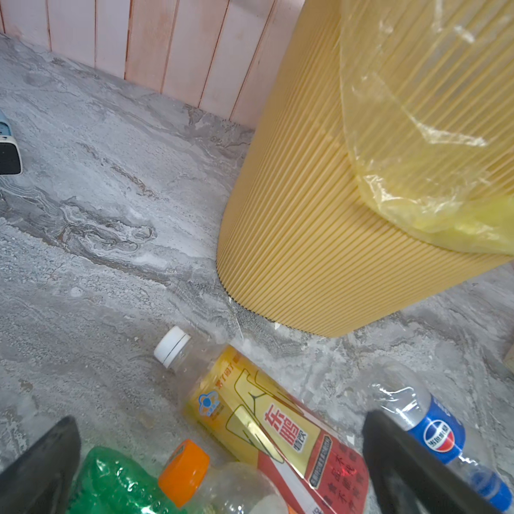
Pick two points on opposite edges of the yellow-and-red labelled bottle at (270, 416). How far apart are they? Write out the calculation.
Actual size ~ 5.7 cm
Opposite edges: (235, 456), (289, 395)
Size in the image = sqrt((289 - 235)**2 + (456 - 395)**2) = 81 px
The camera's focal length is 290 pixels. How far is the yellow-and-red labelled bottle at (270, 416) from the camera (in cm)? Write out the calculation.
Depth = focal length * actual size / size in the image = 290 * 5.7 / 81 = 20.4 cm
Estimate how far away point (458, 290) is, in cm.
51.6
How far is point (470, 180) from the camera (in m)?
0.150
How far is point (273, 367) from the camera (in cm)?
30.6
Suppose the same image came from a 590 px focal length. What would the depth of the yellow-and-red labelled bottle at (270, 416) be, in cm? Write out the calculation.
Depth = focal length * actual size / size in the image = 590 * 5.7 / 81 = 41.5 cm
